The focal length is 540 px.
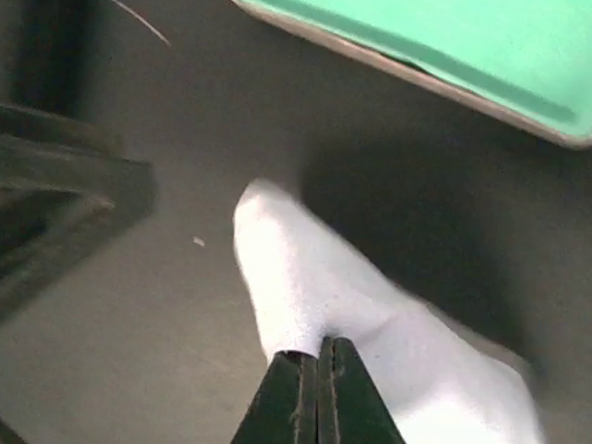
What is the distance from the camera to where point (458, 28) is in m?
0.212

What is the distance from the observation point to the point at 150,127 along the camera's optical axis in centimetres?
26.3

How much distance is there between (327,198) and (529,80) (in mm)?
93

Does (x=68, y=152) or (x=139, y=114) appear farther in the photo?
(x=139, y=114)

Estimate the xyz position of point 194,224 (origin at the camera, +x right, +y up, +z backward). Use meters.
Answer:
(-0.047, -0.001, -0.254)

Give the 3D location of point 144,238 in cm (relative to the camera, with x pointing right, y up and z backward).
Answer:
(-7.3, -0.8, -26.4)

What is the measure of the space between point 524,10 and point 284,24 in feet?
0.320

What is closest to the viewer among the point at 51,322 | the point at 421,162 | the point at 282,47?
the point at 421,162

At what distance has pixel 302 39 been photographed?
236 millimetres

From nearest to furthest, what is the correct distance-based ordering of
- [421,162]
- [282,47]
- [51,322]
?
1. [421,162]
2. [282,47]
3. [51,322]

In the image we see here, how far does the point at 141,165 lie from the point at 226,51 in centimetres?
11.7

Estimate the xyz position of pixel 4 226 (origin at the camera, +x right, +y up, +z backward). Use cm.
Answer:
(-9.2, -0.1, -17.2)

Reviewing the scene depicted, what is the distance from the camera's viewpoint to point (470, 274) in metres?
0.213

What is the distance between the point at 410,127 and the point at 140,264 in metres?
0.142

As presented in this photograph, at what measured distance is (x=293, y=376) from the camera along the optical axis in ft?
0.253

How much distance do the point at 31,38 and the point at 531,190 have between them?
0.781 feet

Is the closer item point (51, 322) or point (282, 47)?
point (282, 47)

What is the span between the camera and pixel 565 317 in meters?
0.202

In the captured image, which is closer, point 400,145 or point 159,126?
point 400,145

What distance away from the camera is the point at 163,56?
0.261 m

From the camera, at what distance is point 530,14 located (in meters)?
0.203

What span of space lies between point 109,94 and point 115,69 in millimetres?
13

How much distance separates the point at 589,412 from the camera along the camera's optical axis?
0.199m
